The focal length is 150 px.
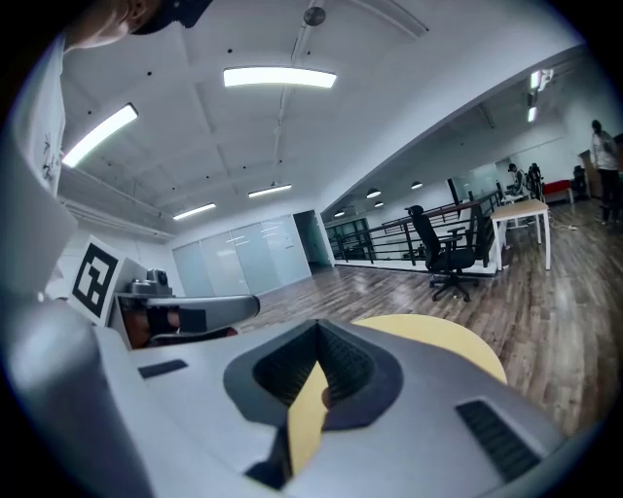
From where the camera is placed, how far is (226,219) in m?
4.339

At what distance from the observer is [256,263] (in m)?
4.520

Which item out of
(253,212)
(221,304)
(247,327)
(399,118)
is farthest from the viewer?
(253,212)

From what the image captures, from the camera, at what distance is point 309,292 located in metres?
3.372

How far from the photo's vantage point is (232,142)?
260.8 centimetres

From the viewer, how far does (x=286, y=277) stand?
4.761 meters

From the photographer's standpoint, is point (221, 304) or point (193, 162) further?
point (193, 162)

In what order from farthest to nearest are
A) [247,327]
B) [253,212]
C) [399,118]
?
[253,212]
[247,327]
[399,118]

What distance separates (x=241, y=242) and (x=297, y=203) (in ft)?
7.587

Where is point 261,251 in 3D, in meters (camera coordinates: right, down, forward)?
(-1.805, 0.180, 4.603)

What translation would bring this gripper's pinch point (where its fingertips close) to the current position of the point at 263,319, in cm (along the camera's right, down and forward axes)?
(-101.7, 135.6, 244.1)

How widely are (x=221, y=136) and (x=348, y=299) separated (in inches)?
159.85

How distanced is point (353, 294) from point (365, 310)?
2.164ft

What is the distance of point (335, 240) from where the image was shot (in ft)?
16.952

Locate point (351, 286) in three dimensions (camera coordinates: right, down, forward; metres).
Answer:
(0.709, 0.824, 2.881)

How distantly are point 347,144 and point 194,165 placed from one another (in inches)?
144.88

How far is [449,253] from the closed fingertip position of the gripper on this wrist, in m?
1.729

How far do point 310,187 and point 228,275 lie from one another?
13.721 ft

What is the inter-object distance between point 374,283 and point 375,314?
104.1 cm

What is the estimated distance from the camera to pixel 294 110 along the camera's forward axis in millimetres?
2272

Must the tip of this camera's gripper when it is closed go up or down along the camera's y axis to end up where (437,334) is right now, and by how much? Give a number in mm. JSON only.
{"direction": "down", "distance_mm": 218}

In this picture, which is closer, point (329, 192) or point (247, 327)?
point (247, 327)

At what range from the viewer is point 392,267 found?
2.906m

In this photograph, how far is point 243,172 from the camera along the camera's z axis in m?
3.733

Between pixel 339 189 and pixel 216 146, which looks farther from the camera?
pixel 339 189

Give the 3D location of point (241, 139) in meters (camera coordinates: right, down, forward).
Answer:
(-1.670, -2.371, 2.644)

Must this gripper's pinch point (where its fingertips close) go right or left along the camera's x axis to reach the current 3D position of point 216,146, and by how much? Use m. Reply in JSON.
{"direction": "left", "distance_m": 2.202}
